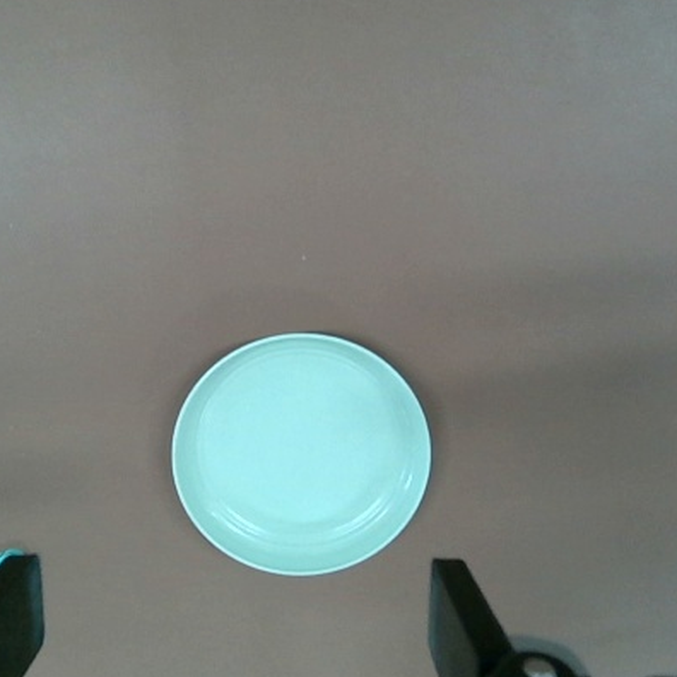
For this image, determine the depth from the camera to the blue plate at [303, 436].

About 0.525 meters from the camera.

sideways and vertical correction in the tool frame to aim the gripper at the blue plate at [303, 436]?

Go 0.028 meters right and 0.064 meters down.

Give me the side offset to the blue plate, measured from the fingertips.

Estimate: 0.028 meters right.

